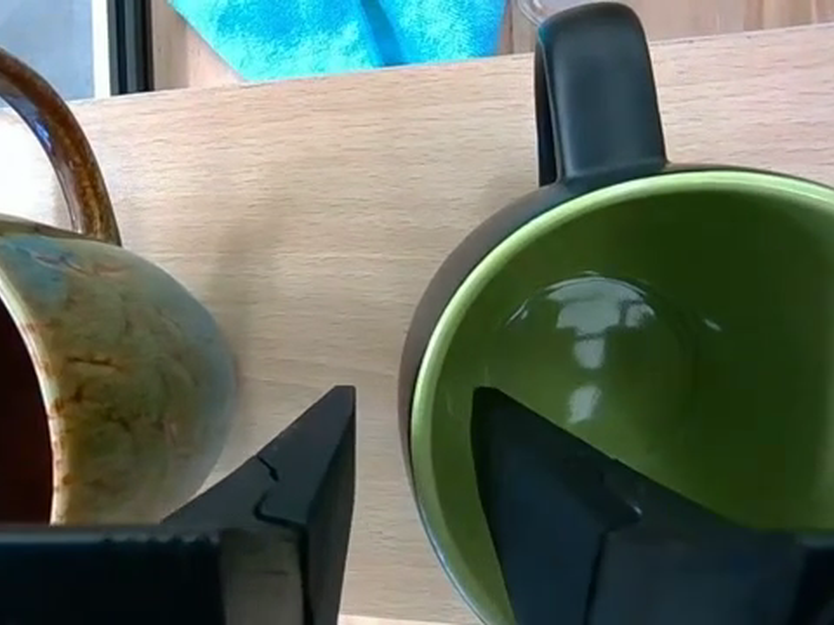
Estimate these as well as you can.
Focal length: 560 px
### Quick one: fingertip distance to the brown-tan glazed mug at (x=4, y=363) in inches? Tell me briefly.
About 5.7 in from the brown-tan glazed mug at (x=4, y=363).

### State whether the dark green handled mug at (x=647, y=400) appears left or right of the gripper. Tell me briefly.
From what I can see, right.

### How deep is the dark green handled mug at (x=647, y=400) relative to the fingertips, in the gripper's pointing direction in inches? Answer in a sentence.
The dark green handled mug at (x=647, y=400) is 1.3 in ahead.

